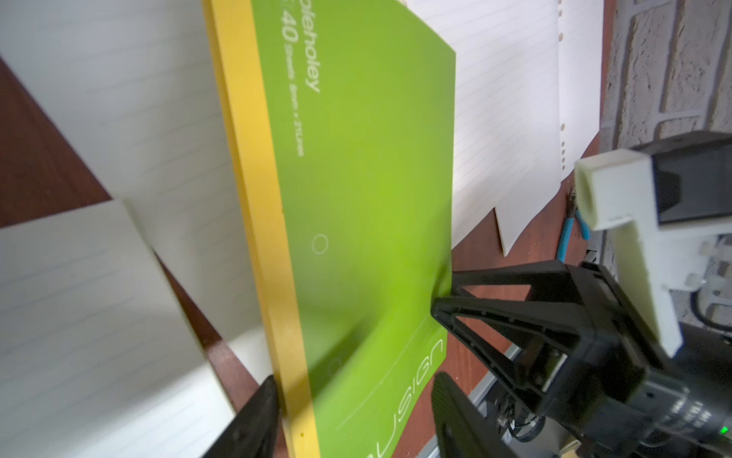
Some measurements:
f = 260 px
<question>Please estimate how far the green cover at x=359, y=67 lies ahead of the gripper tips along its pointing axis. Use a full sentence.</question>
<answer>Ignoring sideways offset, the green cover at x=359, y=67 is ahead of the fingertips along the approach axis by 0.039 metres.</answer>
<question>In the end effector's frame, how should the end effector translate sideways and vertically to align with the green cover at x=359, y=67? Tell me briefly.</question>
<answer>Shift 0.001 metres left and 0.096 metres up.</answer>
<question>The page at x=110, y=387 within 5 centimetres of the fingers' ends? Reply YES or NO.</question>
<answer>NO</answer>
